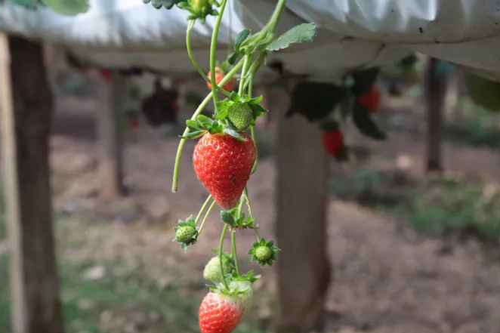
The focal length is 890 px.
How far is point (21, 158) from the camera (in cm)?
123.7
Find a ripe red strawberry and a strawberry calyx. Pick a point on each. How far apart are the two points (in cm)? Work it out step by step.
Ripe red strawberry: at (224, 166), depth ≈ 49.7 cm
Strawberry calyx: at (239, 111), depth ≈ 48.4 cm
Difference across the image ≈ 3.1 cm
Depth difference = 49.7 − 48.4 = 1.3 cm
Total distance = √(difference across the image² + depth difference²) = √(3.1² + 1.3²) = 3.4 cm
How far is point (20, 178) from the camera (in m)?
1.24
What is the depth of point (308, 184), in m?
1.56
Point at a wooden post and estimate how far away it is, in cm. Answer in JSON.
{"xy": [300, 220], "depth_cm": 158.4}
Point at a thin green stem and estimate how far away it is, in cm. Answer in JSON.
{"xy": [193, 117], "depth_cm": 49.9}
